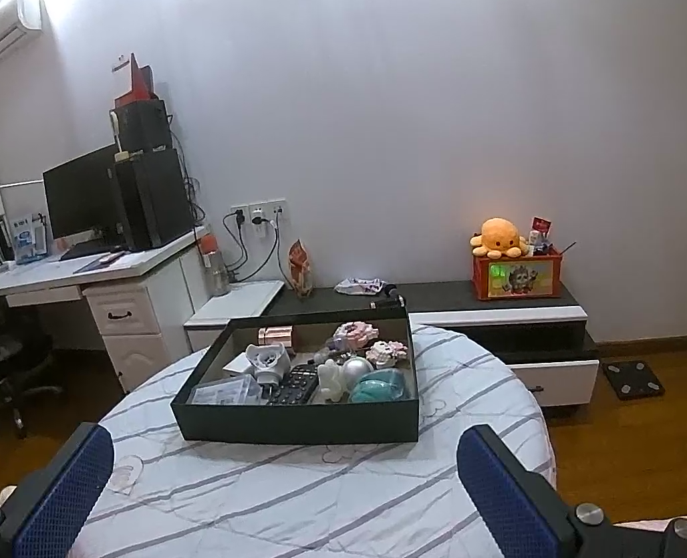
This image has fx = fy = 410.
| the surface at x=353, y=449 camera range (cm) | 41.1 |
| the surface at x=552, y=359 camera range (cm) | 127.2 |
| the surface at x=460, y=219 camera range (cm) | 159.1 |
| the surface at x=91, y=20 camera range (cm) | 147.2 |
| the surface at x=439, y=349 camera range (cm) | 57.7 |
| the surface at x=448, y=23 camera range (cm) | 133.4 |
